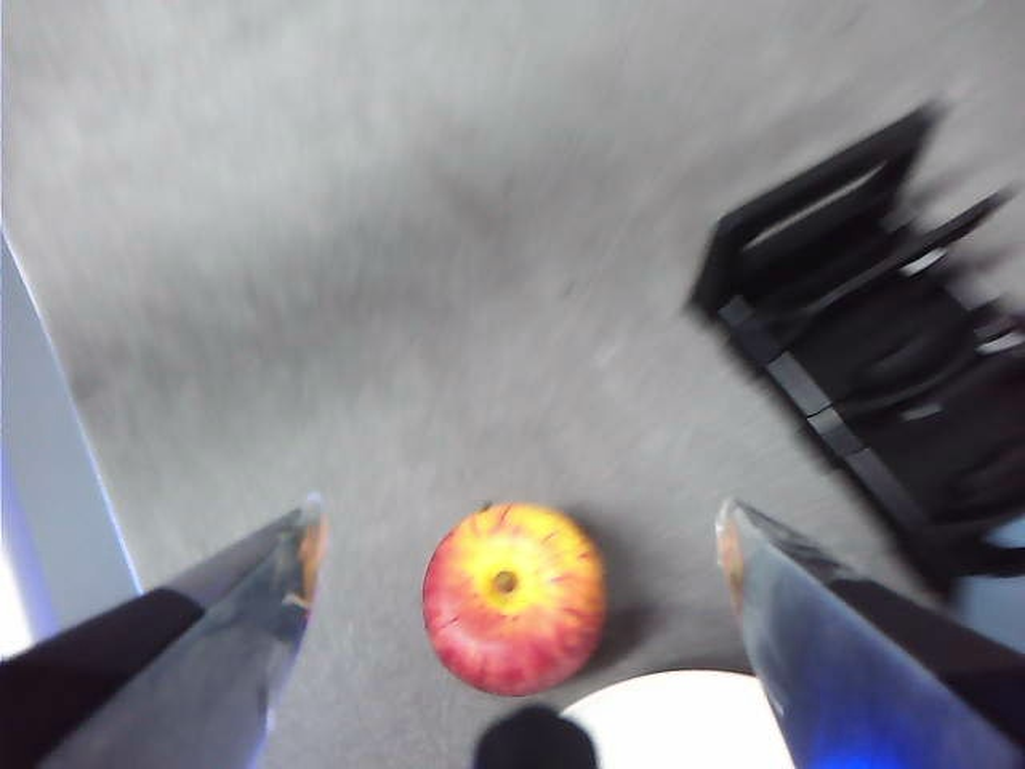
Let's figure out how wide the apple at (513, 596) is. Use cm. 6.6 cm
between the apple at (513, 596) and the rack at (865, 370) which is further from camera the rack
